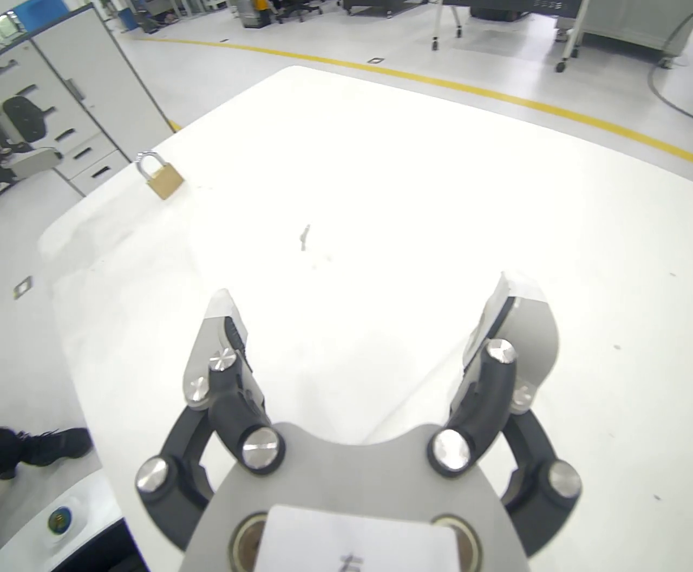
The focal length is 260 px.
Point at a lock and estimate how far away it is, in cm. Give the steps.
Location: (167, 179)
Opposite edges: (146, 182), (166, 162)
Apparent span = √((166 − 146)² + (182 − 162)²) = 28 px
Real span ≈ 4.0 cm
Depth = focal length × real span ÷ apparent span = 260 × 4.0 ÷ 28 = 37.1 cm
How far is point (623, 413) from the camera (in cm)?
15.6
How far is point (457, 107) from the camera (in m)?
0.374
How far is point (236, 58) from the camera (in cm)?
301.2
